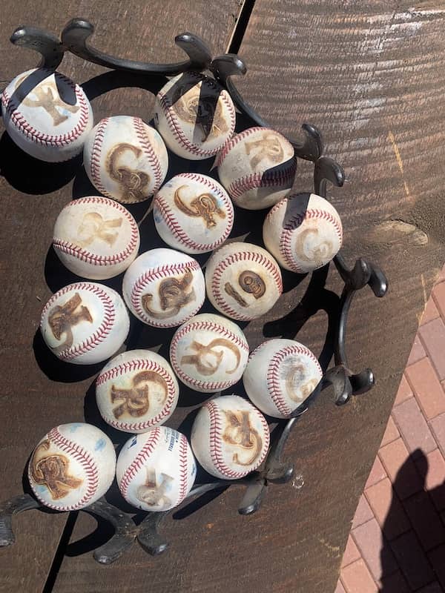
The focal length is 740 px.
### For a 0.2 meters opening, is the white baseball at (84, 323) narrow enough?
yep

